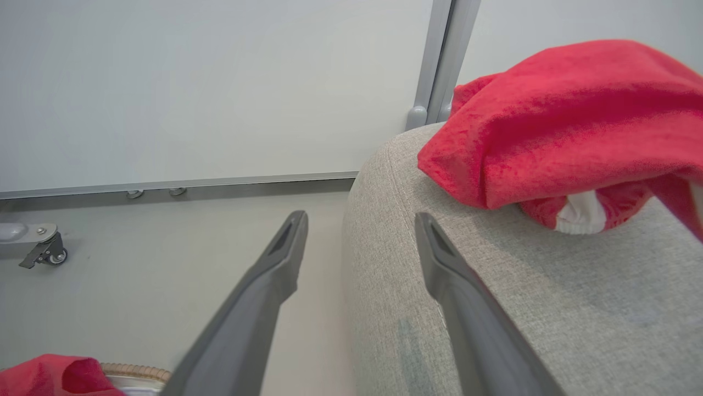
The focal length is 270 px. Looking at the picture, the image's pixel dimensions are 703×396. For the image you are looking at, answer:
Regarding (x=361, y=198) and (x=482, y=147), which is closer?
(x=482, y=147)

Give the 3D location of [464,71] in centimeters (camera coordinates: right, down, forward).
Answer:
(21.7, -24.1, 50.8)

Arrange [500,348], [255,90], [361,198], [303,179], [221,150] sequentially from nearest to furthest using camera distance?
[500,348] < [361,198] < [255,90] < [221,150] < [303,179]

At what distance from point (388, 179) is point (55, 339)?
612 mm

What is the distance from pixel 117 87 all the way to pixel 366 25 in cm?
43.6

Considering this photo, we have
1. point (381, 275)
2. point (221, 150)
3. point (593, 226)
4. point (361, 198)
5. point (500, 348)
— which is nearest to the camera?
point (500, 348)

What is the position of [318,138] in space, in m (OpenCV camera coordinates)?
(-0.069, -0.123, 0.566)

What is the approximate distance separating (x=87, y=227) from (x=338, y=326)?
61.3 cm

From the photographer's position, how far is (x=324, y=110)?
1.722ft

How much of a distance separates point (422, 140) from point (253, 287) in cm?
22.6

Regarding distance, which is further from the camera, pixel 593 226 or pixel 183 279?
pixel 183 279

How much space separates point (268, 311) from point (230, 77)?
49.3 centimetres

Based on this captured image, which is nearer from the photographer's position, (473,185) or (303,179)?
(473,185)

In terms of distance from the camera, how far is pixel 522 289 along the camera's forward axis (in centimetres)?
14.2

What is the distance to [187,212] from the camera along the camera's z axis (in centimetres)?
62.9

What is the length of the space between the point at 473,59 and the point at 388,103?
0.174m

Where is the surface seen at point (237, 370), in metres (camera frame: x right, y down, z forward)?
(-0.024, 0.037, 0.056)

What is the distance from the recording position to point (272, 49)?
441mm

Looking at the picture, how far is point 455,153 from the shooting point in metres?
0.162

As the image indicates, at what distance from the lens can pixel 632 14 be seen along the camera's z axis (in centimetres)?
46.1

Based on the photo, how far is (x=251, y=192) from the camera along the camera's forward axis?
68.6 centimetres

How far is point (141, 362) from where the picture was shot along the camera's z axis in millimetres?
402

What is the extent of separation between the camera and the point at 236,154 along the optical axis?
0.567m
